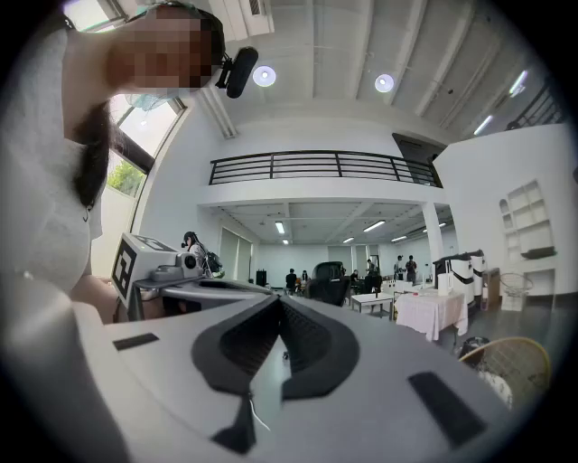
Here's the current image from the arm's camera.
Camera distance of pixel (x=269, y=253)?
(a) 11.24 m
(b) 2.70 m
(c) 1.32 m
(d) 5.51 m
d
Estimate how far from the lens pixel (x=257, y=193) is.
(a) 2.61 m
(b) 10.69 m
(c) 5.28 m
a
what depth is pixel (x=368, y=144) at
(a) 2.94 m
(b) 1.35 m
a
